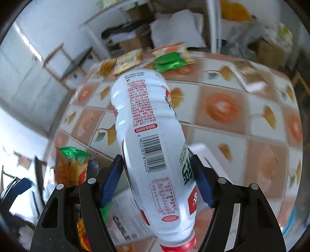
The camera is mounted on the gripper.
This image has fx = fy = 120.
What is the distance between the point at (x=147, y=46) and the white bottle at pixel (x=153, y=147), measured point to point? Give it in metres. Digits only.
1.255
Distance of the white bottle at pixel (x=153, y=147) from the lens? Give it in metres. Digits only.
0.092
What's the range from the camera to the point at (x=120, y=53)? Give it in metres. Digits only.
1.280
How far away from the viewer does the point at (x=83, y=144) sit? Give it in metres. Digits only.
0.232
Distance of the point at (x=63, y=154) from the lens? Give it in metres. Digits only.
0.186
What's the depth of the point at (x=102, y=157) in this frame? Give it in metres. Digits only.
0.201
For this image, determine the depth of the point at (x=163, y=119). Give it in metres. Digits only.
0.099
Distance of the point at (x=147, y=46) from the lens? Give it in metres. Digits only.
1.009
